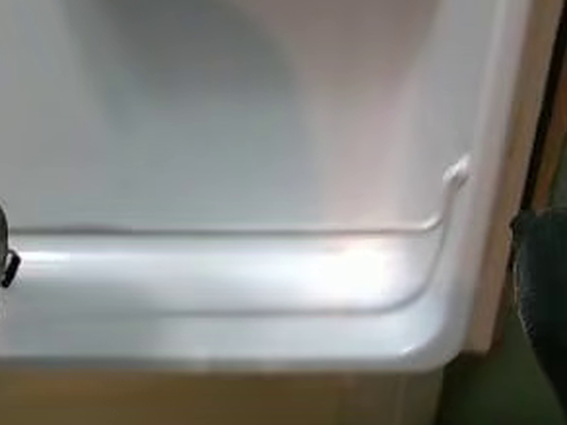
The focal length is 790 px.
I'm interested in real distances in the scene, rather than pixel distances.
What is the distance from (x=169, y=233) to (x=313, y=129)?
67mm

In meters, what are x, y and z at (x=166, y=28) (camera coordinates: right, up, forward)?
(-0.040, 0.063, 0.262)

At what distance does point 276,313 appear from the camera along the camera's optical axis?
0.942ft

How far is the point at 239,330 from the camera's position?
28.4 cm

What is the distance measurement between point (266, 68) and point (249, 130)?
0.079 feet

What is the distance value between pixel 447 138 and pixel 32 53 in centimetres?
14.4

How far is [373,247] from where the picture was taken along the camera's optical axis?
0.986 ft

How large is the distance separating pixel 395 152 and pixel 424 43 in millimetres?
41

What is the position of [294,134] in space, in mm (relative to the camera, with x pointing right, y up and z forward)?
(3, 28, 287)

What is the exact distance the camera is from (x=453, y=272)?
10.72 inches

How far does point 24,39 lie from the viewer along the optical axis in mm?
259

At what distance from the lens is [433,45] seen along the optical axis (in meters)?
0.263

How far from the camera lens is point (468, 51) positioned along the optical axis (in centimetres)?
24.8

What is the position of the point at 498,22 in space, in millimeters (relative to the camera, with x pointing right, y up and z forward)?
(61, 55, 231)

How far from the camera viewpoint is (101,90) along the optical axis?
0.271 meters

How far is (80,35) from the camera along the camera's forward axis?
261mm
